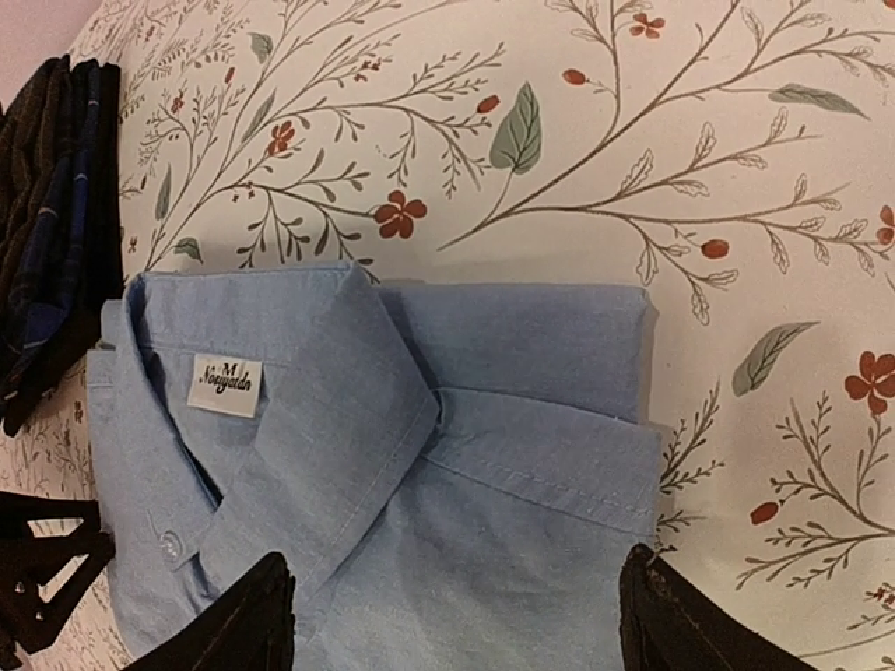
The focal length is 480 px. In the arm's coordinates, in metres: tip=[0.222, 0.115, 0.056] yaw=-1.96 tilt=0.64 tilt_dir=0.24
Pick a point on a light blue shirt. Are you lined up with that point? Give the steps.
Light blue shirt: at (445, 464)
Where the gripper would land if it went straight down: (494, 538)
Error right in the picture ≈ -0.015 m
Error up in the picture ≈ 0.019 m
Picture right, in the arm's axes = (cos(yaw), sin(yaw)) = (cos(-1.96), sin(-1.96)) = (-0.379, -0.925)
Picture up, in the arm's axes = (-sin(yaw), cos(yaw)) = (0.925, -0.379)
Move = error right × picture right + error up × picture up = -0.015 × (-0.379, -0.925) + 0.019 × (0.925, -0.379) = (0.023, 0.007) m
New position = tip + move = (0.222, 0.115) + (0.023, 0.007) = (0.245, 0.122) m
Length of the move = √(0.023² + 0.007²) = 0.024 m
Lined up (within 0.02 m)? 0.024 ≥ 0.02, so no
